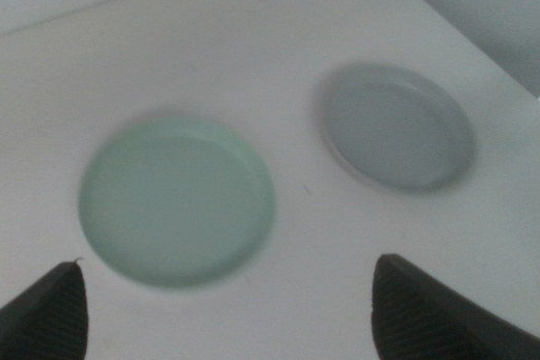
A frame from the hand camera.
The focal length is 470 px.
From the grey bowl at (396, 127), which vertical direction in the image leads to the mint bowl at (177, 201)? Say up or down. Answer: down
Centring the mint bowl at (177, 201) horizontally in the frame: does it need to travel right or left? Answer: right
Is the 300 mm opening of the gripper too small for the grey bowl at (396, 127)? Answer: nope
